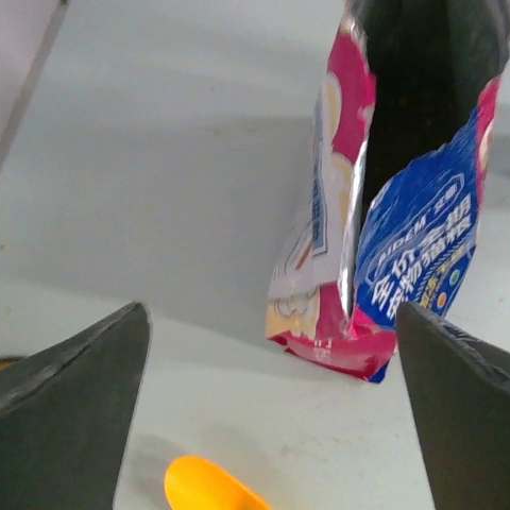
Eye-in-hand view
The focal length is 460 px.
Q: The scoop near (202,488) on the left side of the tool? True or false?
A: true
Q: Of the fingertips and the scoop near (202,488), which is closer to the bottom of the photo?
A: the scoop near (202,488)
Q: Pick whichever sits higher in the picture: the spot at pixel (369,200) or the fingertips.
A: the spot at pixel (369,200)
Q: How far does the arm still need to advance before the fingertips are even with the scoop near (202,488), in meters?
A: 0.019 meters
